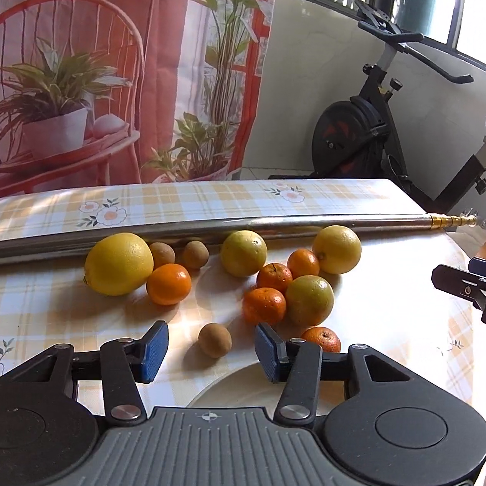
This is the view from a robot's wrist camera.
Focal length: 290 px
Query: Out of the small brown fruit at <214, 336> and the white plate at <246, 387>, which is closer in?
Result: the white plate
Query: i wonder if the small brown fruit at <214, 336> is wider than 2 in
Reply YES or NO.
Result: NO
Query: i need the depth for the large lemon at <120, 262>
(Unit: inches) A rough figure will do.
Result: approximately 9 in
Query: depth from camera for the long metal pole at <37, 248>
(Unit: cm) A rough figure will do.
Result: approximately 25 cm
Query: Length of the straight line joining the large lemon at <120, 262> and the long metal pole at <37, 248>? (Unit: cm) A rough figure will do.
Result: approximately 11 cm
